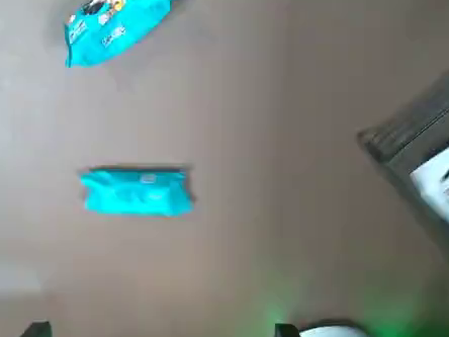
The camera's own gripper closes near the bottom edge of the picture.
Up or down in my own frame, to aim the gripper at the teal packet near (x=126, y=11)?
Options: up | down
up

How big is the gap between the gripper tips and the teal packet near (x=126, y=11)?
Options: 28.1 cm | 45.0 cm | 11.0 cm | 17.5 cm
28.1 cm

